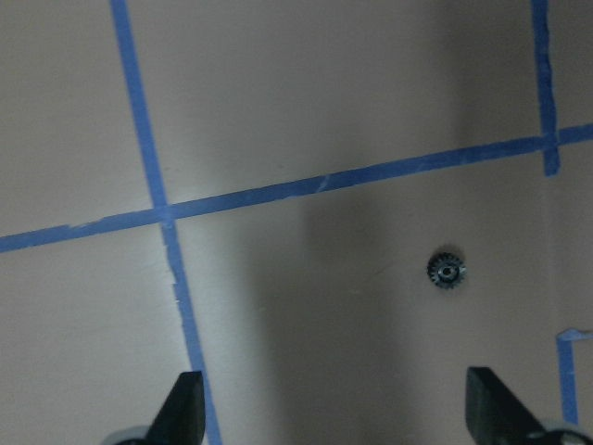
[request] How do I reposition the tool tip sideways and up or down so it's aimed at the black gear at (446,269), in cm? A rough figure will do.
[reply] 8 centimetres right, 2 centimetres up
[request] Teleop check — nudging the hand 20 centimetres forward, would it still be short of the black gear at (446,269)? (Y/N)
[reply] N
